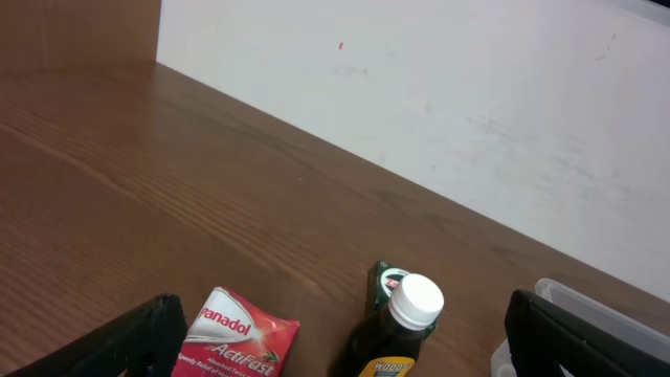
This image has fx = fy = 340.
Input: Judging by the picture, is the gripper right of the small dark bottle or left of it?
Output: Left.
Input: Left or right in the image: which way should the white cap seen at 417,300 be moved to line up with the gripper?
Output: Left.
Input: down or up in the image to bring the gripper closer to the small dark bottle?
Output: Down.
